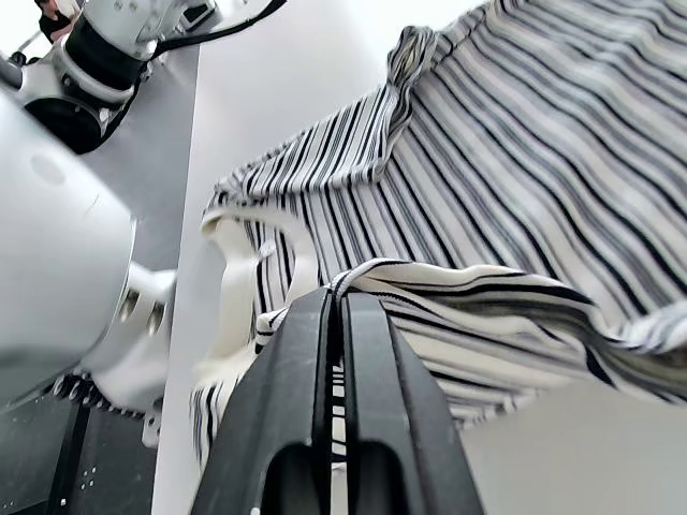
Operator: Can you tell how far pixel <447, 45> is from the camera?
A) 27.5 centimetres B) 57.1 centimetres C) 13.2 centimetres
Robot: A
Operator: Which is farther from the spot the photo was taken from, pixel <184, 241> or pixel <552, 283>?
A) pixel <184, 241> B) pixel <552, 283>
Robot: A
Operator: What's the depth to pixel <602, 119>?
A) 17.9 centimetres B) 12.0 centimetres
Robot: A
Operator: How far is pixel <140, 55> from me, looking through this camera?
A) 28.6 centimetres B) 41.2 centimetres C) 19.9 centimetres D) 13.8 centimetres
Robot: A
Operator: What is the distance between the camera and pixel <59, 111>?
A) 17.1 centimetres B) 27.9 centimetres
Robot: B
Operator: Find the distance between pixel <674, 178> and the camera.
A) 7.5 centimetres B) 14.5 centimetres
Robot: B
